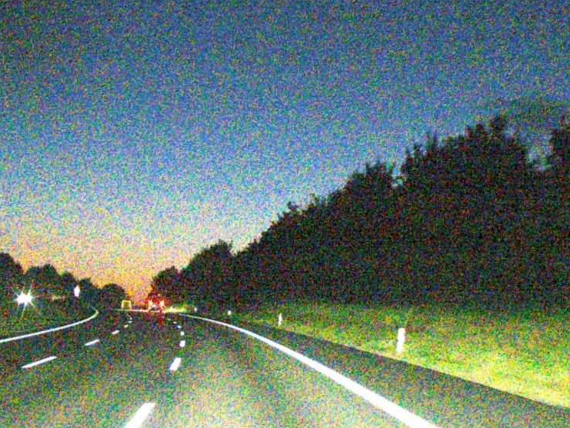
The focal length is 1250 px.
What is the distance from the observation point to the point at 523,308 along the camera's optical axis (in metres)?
38.1

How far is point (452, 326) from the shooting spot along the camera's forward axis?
42.8 metres

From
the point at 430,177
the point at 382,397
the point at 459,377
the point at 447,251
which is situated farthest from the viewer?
the point at 430,177

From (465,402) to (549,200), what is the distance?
2061cm

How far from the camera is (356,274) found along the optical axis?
76305 mm

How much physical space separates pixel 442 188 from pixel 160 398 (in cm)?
4481

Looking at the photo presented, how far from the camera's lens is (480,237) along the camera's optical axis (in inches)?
1937

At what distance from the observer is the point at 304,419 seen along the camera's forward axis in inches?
697

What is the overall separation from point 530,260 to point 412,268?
20.3 metres

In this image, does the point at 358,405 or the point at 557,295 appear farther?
the point at 557,295

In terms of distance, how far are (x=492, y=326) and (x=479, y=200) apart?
19.4 meters

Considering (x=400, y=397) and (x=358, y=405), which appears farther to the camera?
(x=400, y=397)

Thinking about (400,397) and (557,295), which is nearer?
(400,397)

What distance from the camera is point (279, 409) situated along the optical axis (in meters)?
19.2

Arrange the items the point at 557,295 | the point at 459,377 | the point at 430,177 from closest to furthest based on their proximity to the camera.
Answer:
the point at 459,377, the point at 557,295, the point at 430,177

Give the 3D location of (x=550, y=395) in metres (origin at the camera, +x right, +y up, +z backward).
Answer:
(4.88, -3.19, -22.92)

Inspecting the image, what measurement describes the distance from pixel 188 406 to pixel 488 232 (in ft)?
96.7

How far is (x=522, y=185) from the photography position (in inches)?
2016

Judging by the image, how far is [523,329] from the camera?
34858 mm

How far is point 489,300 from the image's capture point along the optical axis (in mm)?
42695

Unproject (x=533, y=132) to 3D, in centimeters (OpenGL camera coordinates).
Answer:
(1252, 384, -6346)

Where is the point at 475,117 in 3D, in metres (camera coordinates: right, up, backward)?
(9.81, 4.68, -64.82)

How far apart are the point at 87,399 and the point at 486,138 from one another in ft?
149
